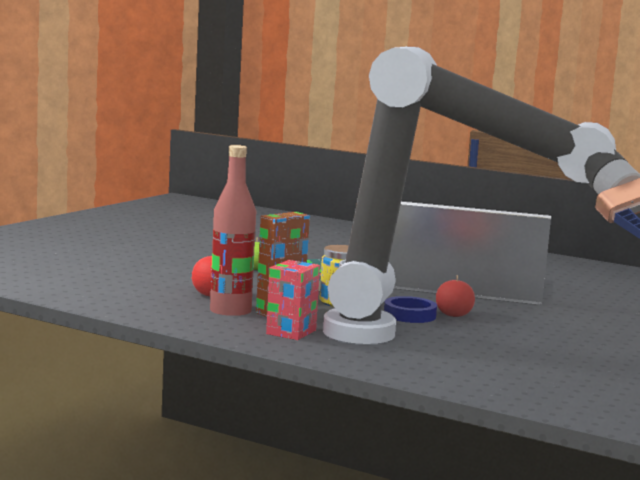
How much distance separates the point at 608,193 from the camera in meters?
1.83

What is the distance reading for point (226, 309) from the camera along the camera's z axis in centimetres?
200.9

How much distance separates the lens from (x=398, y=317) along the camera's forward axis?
2040 millimetres

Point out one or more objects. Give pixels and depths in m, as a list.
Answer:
- box (292, 299): 1.879 m

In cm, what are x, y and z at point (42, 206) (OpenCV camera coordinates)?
(-125.7, -15.2, 506.4)

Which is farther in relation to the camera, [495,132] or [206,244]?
[206,244]

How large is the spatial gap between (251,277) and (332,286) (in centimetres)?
20.2

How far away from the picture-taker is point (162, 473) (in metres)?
2.98

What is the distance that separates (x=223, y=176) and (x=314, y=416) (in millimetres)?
718

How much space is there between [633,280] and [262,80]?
124.62 inches

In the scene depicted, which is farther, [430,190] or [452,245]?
[430,190]

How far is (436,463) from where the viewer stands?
2.96 metres

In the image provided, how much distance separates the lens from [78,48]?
16.340ft

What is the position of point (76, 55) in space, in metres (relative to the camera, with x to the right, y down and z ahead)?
(-1.085, -0.822, 4.983)

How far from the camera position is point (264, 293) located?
6.600 ft

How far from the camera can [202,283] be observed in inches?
82.57

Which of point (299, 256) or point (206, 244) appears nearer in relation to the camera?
point (299, 256)

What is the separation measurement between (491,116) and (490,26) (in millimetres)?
4123
